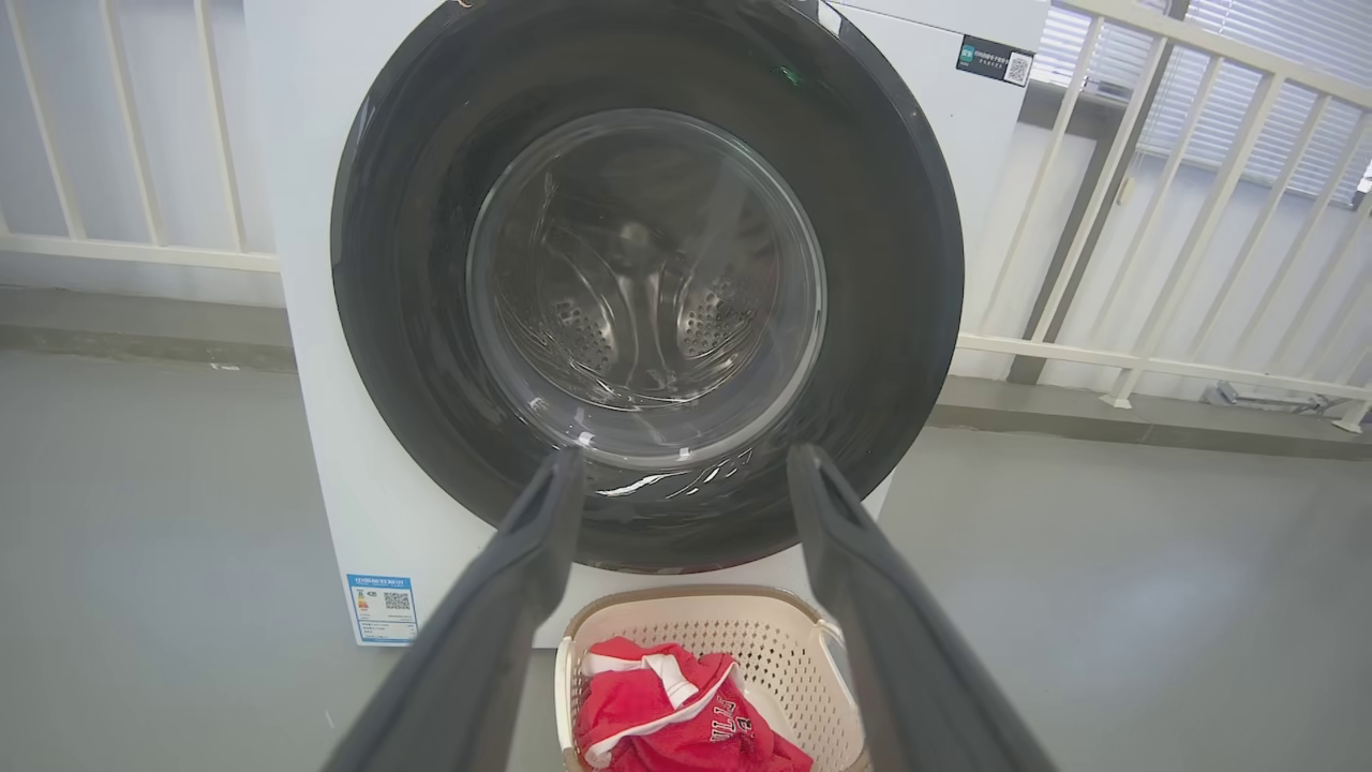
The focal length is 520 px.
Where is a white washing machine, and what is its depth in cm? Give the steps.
Pixel: (630, 202)
Edges: (291, 323), (957, 323)
Size in the image = 957 − 291 = 666 px
Real size ≈ 57.0 cm
Depth = focal length × real size / size in the image = 520 × 57.0 / 666 = 44.5 cm
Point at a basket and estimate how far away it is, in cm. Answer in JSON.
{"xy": [755, 623], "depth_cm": 65.8}
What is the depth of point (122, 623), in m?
0.634
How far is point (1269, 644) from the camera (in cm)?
88.8
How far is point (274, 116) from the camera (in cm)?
38.4
